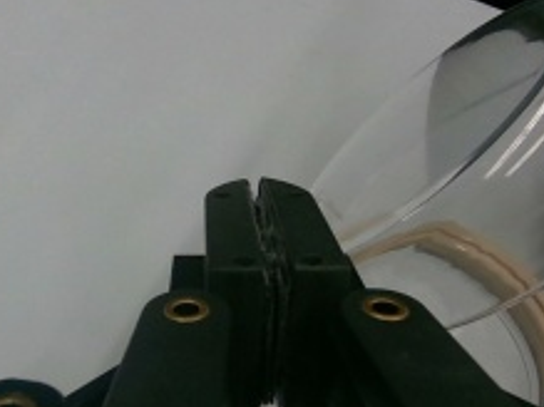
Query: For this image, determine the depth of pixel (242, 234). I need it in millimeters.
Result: I'd estimate 96 mm.
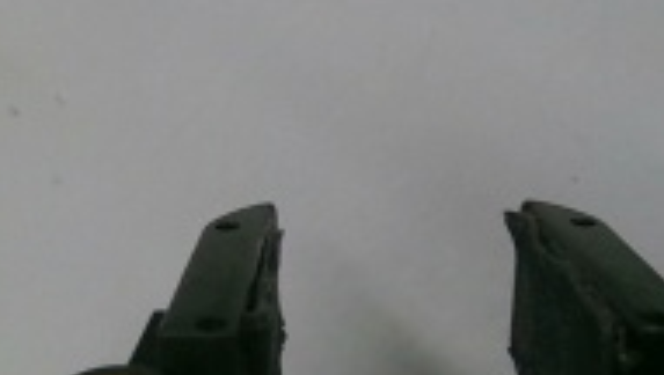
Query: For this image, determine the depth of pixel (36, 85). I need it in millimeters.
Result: I'd estimate 165 mm.
